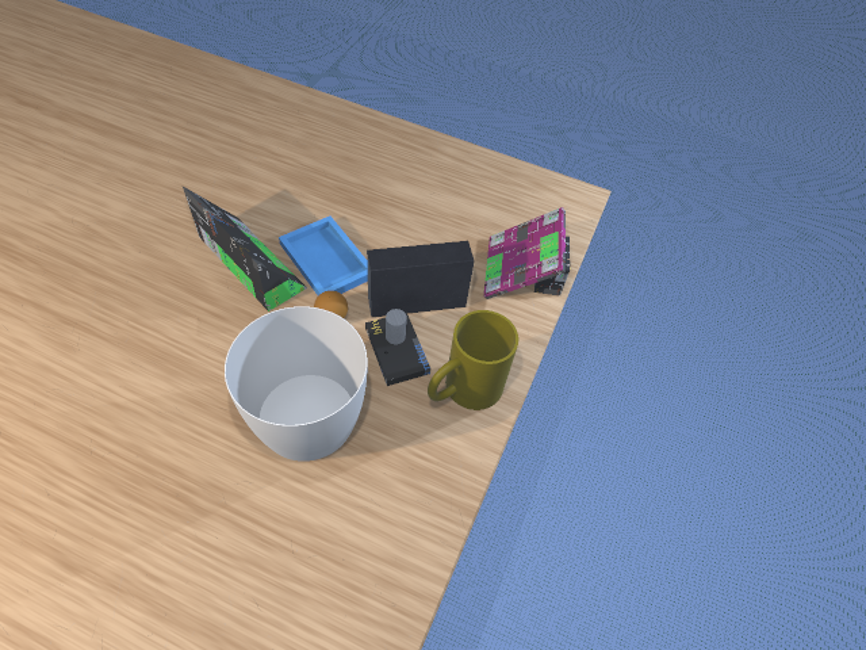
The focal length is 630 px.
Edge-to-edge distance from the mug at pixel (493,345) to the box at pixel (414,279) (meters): 0.075
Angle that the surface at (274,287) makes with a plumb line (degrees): 0
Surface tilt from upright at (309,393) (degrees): 90
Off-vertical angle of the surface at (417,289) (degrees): 0
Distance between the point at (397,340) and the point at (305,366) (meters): 0.107
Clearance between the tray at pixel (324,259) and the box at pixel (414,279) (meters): 0.022
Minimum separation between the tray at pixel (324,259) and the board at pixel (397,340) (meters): 0.060
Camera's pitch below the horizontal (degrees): 54
